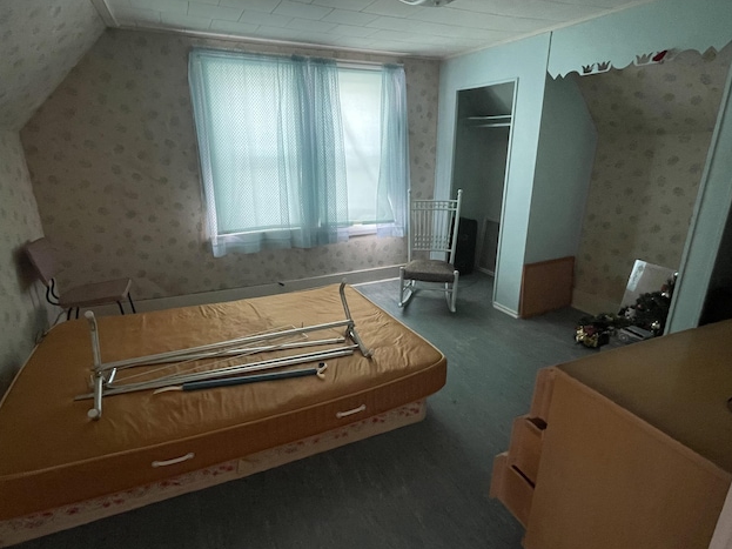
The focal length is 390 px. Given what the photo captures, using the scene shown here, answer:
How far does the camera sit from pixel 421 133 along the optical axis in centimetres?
421

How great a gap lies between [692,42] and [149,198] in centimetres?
384

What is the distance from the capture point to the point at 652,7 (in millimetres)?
2245

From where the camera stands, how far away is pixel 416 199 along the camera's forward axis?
4.39 metres

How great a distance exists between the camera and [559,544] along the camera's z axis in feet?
3.94

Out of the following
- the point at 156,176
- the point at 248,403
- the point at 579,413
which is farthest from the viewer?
the point at 156,176

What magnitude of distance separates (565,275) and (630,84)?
1.61 m

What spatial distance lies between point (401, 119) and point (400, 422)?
9.81 ft

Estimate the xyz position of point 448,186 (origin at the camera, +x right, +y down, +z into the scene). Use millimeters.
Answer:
(894, -958, 4218)

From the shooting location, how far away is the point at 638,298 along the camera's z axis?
300cm

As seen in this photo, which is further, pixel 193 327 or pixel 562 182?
pixel 562 182

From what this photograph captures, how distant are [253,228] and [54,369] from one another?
2.04 meters

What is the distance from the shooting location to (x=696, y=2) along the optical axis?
2.06 metres

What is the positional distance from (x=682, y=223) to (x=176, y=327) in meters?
3.68

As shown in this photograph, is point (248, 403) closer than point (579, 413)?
No

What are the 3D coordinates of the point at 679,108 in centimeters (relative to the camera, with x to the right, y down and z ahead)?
(221, -117, 273)

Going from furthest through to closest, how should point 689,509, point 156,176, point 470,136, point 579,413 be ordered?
point 470,136 → point 156,176 → point 579,413 → point 689,509

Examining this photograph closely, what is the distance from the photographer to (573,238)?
361 centimetres

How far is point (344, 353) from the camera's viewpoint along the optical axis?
2.08 meters

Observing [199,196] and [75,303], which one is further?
[199,196]

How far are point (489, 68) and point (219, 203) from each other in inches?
106

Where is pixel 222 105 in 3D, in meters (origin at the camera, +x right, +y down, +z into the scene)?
(-1.21, -1.43, 3.27)

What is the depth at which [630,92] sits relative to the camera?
288cm
